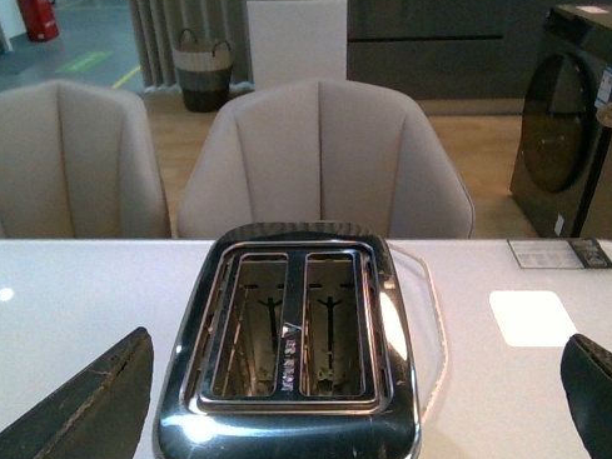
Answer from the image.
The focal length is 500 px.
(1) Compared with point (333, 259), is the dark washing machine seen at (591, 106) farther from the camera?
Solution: yes
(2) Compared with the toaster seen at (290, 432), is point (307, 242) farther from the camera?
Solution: yes
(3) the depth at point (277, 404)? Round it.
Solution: 28 cm
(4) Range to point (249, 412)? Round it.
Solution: 28 cm
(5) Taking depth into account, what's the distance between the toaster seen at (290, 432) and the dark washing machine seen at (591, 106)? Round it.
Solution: 178 cm
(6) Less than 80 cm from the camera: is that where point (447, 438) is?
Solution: yes
